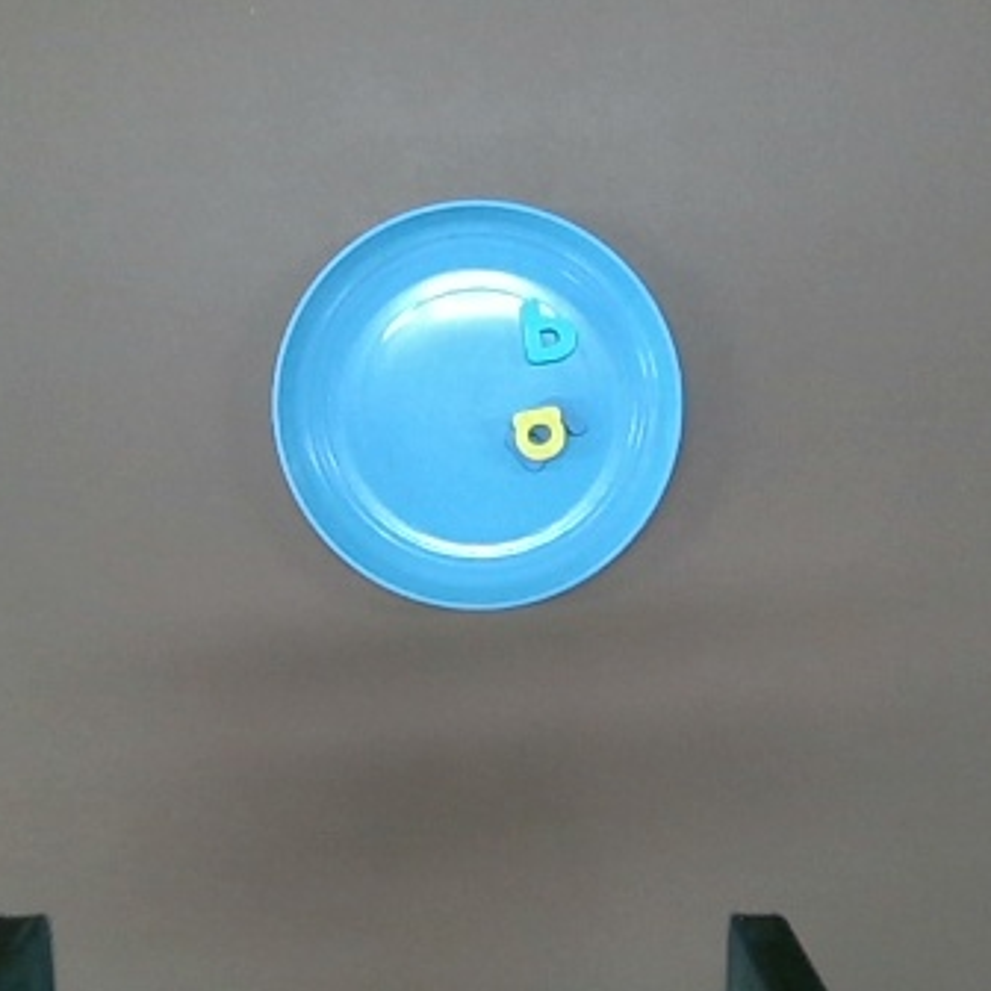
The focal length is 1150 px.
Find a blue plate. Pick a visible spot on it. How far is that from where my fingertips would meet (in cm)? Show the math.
Where the fingertips would meet: at (394, 940), depth ≈ 16.4 cm
Blue plate: at (402, 408), depth ≈ 57.0 cm
Ahead = object depth - fingertip depth = 57.0 - 16.4 = 40.6 cm
Right of the fingertips ≈ -2.1 cm
Down from the fingertips ≈ -11.2 cm
Distance = √(ahead² + right² + down²) = √(40.6² + (-2.1)² + (-11.2)²) = 42.2 cm
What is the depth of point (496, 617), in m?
0.589
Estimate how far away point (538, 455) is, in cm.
56.1
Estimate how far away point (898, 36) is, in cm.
54.6
